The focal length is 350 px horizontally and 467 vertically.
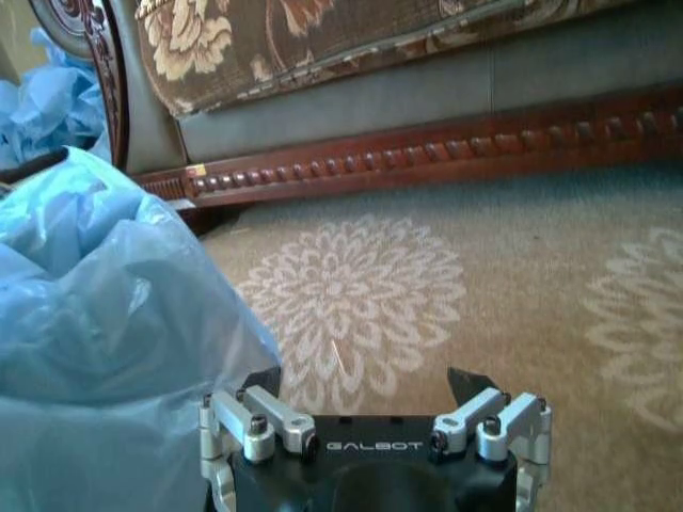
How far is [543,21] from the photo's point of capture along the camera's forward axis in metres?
0.46

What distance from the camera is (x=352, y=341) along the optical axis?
52.4 centimetres

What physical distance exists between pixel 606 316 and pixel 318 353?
0.39m

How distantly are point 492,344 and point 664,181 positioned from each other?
440mm

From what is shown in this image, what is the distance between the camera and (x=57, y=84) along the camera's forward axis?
45.91 inches

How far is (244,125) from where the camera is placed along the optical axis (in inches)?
29.01

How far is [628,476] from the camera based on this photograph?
31.0cm

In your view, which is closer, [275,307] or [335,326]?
[335,326]

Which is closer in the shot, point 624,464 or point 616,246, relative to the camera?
point 624,464

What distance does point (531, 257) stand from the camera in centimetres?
55.8

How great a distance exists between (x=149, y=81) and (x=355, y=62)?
49.4 centimetres

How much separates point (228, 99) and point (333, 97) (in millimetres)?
197

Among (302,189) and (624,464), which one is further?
(302,189)

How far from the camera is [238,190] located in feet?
2.63

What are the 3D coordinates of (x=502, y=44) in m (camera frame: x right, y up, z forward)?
(0.244, 0.254, 0.538)

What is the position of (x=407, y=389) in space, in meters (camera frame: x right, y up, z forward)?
(0.078, -0.120, 0.436)

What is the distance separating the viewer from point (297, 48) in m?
0.56

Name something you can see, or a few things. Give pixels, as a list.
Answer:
- bag [95,320]
